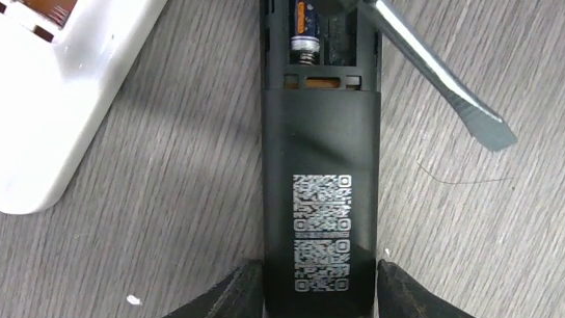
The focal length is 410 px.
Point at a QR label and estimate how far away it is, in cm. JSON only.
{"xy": [322, 195], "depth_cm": 13.3}
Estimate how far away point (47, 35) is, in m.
0.112
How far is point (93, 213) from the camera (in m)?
0.143
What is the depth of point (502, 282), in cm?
16.3
